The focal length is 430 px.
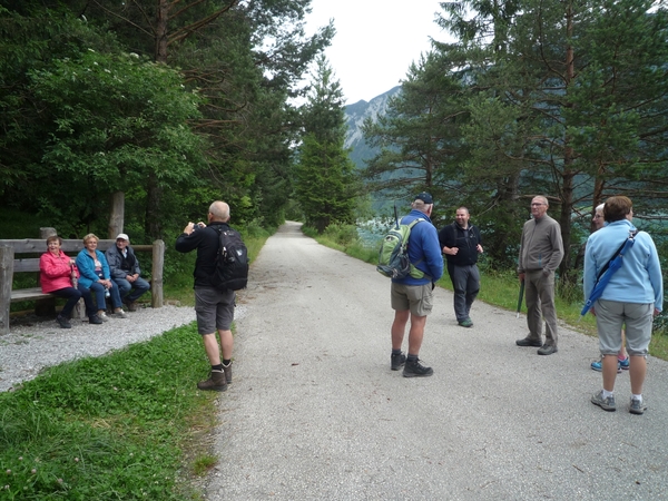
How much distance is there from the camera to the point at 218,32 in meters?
11.3

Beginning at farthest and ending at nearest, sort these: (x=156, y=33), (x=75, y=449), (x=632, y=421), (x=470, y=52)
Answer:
(x=470, y=52), (x=156, y=33), (x=632, y=421), (x=75, y=449)

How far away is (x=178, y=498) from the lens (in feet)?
8.39

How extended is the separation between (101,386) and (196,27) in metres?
9.10

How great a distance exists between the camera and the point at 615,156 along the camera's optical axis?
31.9 ft

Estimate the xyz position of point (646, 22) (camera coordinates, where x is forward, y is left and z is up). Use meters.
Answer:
(9.41, -6.77, 4.94)

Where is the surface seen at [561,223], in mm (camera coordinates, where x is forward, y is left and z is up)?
(13367, -7019, 841)

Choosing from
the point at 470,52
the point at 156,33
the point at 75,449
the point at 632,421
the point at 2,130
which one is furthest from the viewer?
the point at 470,52

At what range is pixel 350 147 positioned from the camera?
44.6 m

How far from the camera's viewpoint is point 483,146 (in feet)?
39.4

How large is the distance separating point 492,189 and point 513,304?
23.7ft

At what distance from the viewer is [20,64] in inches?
269

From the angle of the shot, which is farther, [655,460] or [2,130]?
[2,130]

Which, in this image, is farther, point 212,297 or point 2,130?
point 2,130

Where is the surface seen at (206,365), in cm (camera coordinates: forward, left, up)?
(498, 146, -132)

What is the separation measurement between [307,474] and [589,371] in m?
3.61

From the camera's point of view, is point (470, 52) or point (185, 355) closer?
point (185, 355)

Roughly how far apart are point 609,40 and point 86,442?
39.2ft

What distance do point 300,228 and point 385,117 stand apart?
42.6 metres

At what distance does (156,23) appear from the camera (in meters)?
10.1

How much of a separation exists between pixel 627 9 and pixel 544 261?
7546 mm

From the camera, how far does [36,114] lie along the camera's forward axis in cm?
766

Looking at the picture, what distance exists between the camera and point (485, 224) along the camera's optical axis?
15.5 meters
